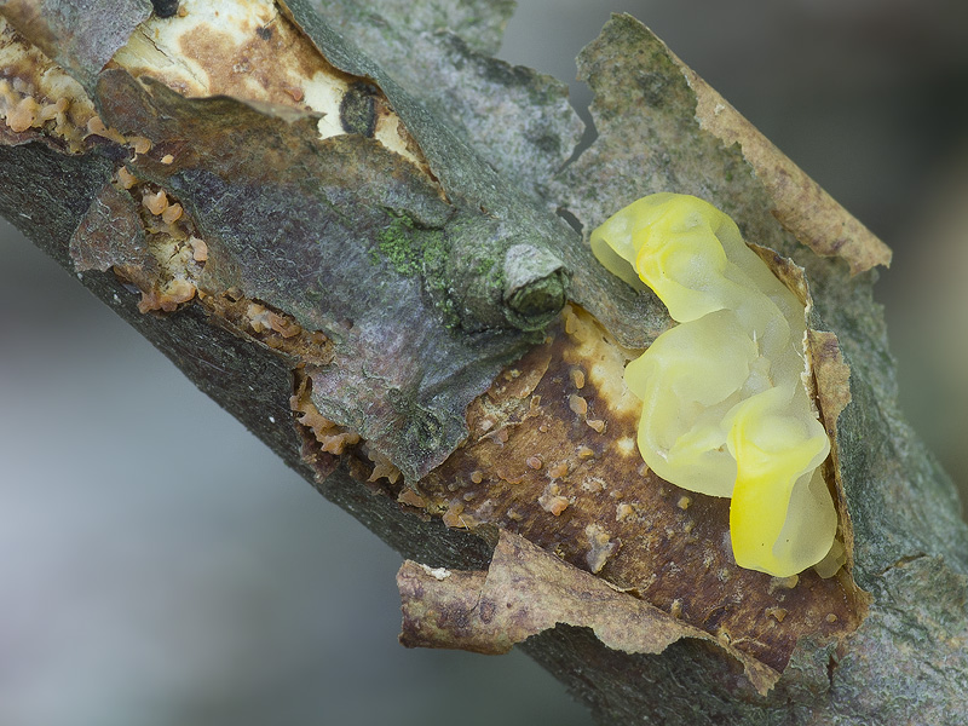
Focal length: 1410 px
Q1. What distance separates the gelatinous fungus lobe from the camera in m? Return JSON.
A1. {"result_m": 0.078}

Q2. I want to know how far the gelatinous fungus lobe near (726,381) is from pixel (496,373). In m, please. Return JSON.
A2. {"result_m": 0.013}

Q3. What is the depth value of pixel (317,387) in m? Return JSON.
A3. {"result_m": 0.076}

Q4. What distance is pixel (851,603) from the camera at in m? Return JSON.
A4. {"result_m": 0.080}

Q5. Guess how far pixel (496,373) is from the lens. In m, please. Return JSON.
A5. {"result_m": 0.077}

